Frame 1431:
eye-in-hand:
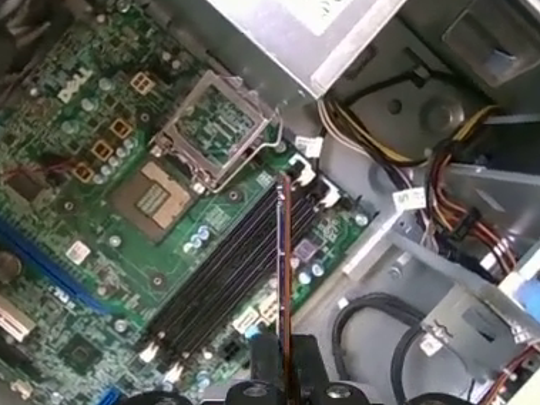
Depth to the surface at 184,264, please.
Approx. 365 millimetres.

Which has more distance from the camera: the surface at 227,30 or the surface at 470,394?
The surface at 470,394.

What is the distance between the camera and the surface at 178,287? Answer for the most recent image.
Approx. 366 millimetres.

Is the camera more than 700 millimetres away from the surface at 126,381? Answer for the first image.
No.

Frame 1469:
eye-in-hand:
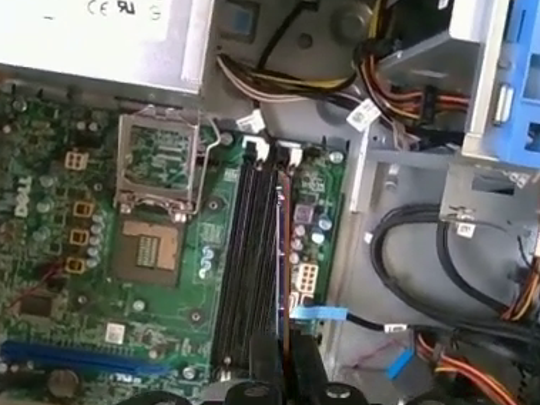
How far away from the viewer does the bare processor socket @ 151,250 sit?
Approx. 362 millimetres.

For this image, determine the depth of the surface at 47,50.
Approx. 209 millimetres.

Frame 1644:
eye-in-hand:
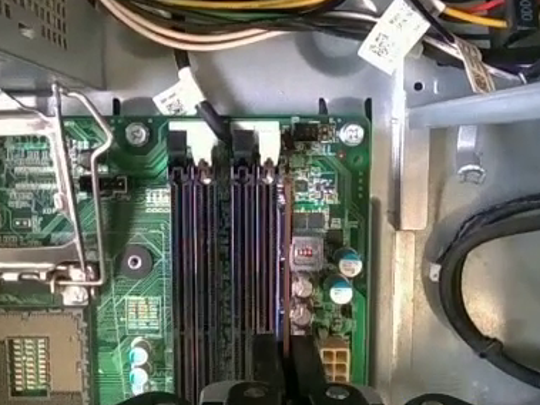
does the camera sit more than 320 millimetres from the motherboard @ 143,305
No.

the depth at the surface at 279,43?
Approx. 195 millimetres.

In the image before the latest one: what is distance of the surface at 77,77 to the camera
Approx. 229 millimetres.

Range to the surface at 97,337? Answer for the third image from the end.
Approx. 367 millimetres.

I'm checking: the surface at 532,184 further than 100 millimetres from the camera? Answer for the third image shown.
Yes.

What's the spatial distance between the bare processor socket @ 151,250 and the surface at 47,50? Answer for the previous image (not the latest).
Approx. 177 millimetres.

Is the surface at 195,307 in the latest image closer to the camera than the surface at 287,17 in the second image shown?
Yes.

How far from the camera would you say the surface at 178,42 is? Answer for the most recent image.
Approx. 181 millimetres.

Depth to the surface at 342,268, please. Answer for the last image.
Approx. 187 millimetres.

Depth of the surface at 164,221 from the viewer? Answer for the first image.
Approx. 360 millimetres.

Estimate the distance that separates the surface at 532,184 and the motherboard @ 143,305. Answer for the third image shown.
Approx. 145 millimetres.

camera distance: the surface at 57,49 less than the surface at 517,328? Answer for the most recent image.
Yes.

